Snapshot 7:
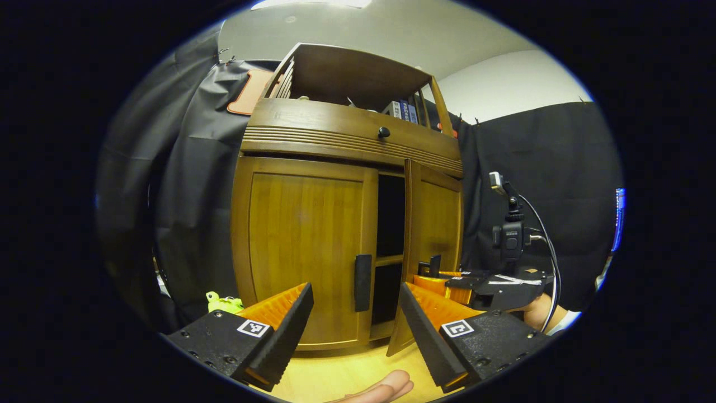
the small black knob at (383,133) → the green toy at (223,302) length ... 611 mm
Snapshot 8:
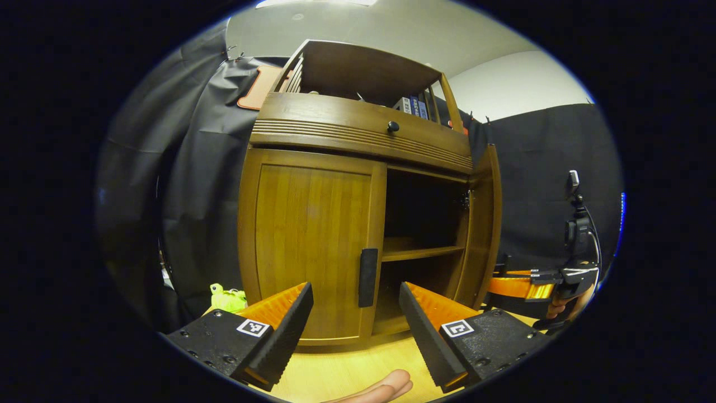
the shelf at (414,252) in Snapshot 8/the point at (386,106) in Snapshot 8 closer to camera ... The shelf at (414,252) in Snapshot 8
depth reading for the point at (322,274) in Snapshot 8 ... 299 mm
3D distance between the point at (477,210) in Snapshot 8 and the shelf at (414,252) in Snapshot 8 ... 207 mm
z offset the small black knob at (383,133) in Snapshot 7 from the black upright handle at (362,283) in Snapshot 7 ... 48 mm
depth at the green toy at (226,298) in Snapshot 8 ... 307 mm
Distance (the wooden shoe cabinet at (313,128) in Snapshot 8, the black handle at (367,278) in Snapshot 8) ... 320 mm
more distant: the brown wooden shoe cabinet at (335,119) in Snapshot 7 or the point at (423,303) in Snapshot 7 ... The brown wooden shoe cabinet at (335,119) in Snapshot 7
